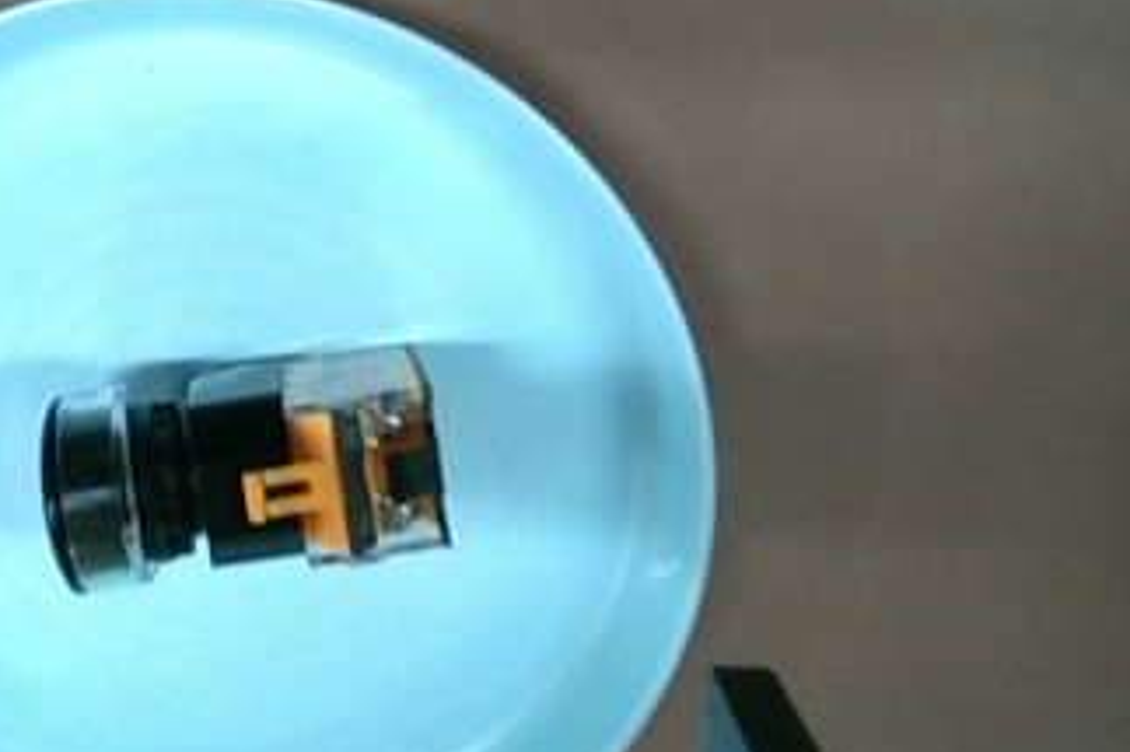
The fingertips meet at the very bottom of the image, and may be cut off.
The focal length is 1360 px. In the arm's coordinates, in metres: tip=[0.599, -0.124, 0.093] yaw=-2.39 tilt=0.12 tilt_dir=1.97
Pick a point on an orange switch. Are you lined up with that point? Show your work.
Orange switch: at (253, 480)
Going straight down, the gripper lands at: (341, 527)
Offset right in the picture ≈ -0.014 m
Offset up in the picture ≈ 0.008 m
Picture right, in the arm's axes = (cos(yaw), sin(yaw)) = (cos(-2.39), sin(-2.39)) = (-0.731, -0.683)
Picture up, in the arm's axes = (-sin(yaw), cos(yaw)) = (0.683, -0.731)
Move = offset right × picture right + offset up × picture up = -0.014 × (-0.731, -0.683) + 0.008 × (0.683, -0.731) = (0.016, 0.004) m
New position = tip + move = (0.599, -0.124) + (0.016, 0.004) = (0.615, -0.120) m
Length of the move = √(0.016² + 0.004²) = 0.016 m
Lined up (within 0.02 m)? 0.016 < 0.02, so yes
